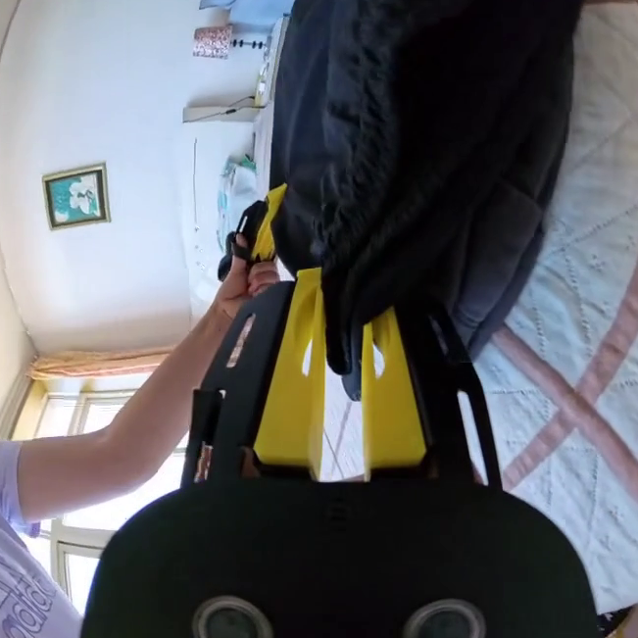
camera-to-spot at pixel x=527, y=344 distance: 0.15m
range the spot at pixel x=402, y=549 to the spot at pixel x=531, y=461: 0.17m
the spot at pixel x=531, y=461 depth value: 0.14m
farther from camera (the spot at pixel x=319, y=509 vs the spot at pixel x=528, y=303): the spot at pixel x=528, y=303
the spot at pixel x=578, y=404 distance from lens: 0.11m
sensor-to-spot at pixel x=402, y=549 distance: 0.04m
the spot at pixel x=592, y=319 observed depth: 0.10m
